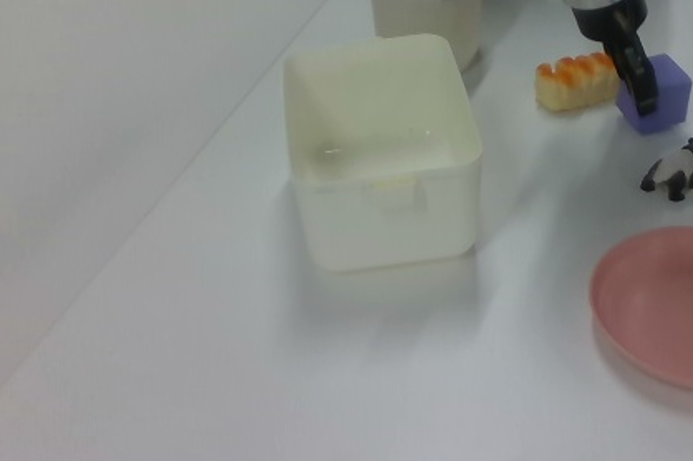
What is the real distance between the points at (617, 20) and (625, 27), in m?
0.014
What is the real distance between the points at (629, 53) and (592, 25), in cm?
5.3
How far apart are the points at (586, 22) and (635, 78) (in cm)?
7.8
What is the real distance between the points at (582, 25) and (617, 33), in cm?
3.7
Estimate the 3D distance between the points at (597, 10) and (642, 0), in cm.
5.1
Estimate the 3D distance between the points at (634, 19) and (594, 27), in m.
0.041
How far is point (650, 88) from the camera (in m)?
1.072
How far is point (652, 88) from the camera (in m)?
1.073
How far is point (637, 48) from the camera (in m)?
1.061
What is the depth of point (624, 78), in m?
1.097
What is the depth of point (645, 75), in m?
1.050
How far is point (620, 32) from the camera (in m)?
1.045
